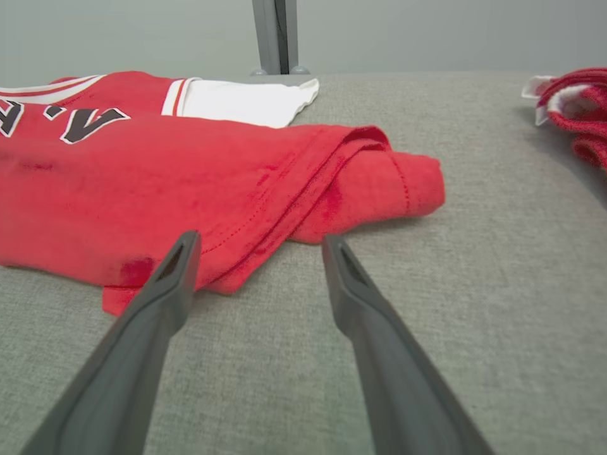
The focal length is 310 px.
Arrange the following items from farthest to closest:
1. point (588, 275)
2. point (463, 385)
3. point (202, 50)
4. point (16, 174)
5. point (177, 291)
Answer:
point (202, 50) > point (16, 174) > point (588, 275) > point (463, 385) > point (177, 291)

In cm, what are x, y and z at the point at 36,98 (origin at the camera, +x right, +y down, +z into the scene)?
(-22.4, -10.9, 23.0)

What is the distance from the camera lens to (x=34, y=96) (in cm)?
23.1

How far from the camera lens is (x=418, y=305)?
0.430 feet

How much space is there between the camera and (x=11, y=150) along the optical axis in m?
0.168

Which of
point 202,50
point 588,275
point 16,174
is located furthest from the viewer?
point 202,50

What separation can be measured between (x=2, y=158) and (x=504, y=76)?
39.5cm

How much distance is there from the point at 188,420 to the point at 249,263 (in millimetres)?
63

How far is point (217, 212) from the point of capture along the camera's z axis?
5.75 inches

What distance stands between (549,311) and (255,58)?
58.0 cm

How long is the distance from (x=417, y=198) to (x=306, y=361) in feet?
0.282

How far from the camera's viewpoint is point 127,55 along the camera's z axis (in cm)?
55.4

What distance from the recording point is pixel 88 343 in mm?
121

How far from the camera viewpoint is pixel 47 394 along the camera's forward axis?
10.8 centimetres

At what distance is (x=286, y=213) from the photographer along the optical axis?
0.145 metres

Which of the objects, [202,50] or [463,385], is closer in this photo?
[463,385]

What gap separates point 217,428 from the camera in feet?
0.341

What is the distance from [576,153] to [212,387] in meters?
0.228

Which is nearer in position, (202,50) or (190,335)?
(190,335)

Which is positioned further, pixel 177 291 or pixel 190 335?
pixel 190 335

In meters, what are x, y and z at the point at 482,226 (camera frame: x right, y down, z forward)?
(0.084, -0.001, 0.157)

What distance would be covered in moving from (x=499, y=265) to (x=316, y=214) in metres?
0.081

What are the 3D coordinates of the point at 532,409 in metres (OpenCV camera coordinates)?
(0.075, 0.060, 0.109)
